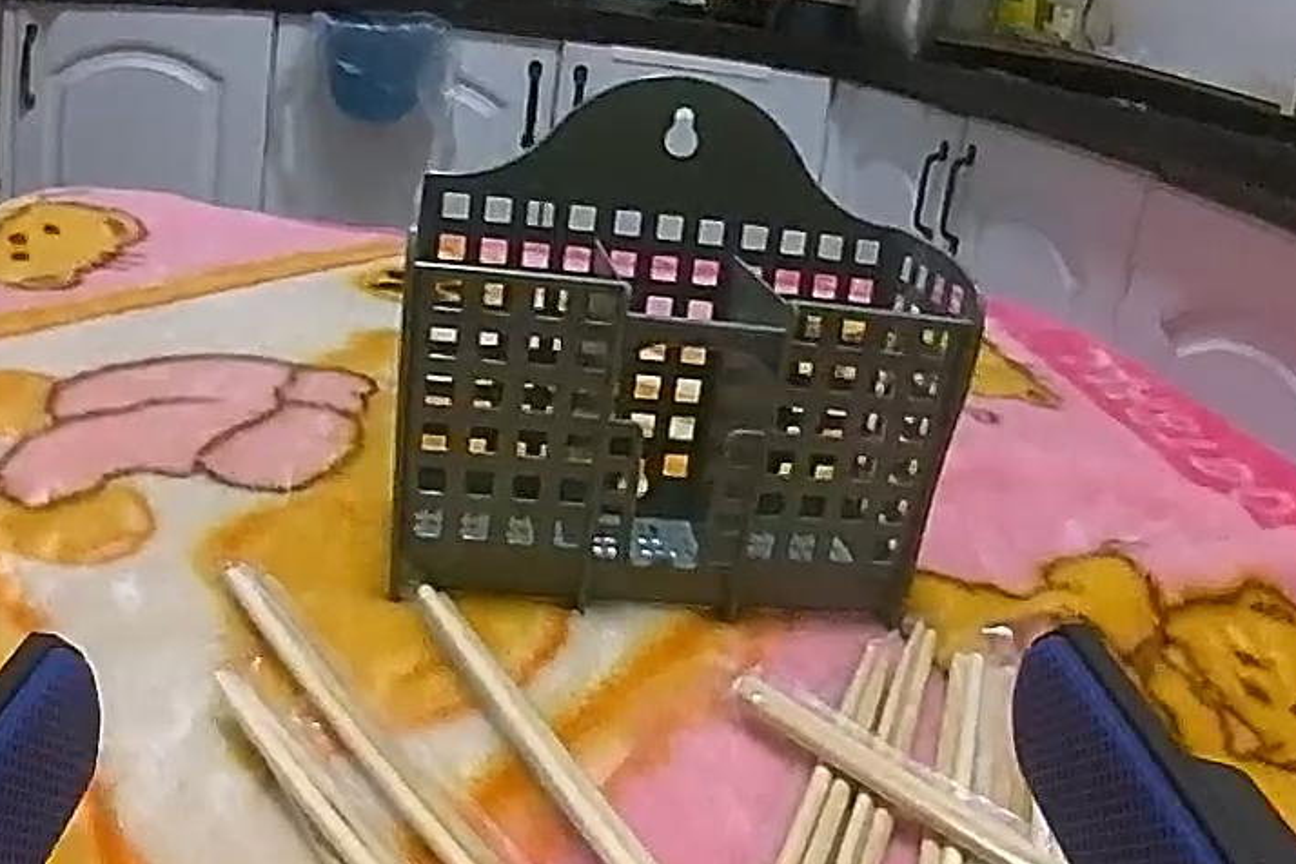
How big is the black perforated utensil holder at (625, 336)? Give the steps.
Real size ≈ 17.4 cm
Edges: (674, 604), (705, 82)
Size in the image = √((705 - 674)² + (604 - 82)²) = 523 px
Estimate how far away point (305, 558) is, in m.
0.354
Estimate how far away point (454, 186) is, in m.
0.373
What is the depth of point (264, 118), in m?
1.557
